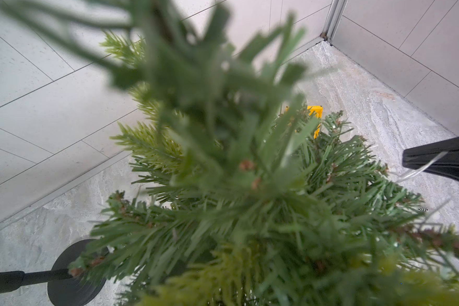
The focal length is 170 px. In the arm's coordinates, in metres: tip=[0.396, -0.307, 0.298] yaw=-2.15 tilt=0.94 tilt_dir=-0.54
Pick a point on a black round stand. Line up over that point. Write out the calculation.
Black round stand: at (70, 291)
Where the gripper would land: (251, 253)
Offset right in the picture ~ -0.343 m
Offset up in the picture ~ -0.060 m
Picture right, in the arm's axes = (cos(yaw), sin(yaw)) = (cos(-2.15), sin(-2.15)) = (-0.547, -0.837)
Picture up, in the arm's axes = (-sin(yaw), cos(yaw)) = (0.837, -0.547)
Move = offset right * picture right + offset up * picture up = -0.343 * (-0.547, -0.837) + (-0.060) * (0.837, -0.547) = (0.137, 0.320) m
Target = tip + move = (0.396, -0.307) + (0.137, 0.320) = (0.533, 0.013) m
Distance to move = sqrt(0.137**2 + 0.320**2) = 0.348 m
Lined up before moving (within 0.02 m)? 0.348 >= 0.02, so no
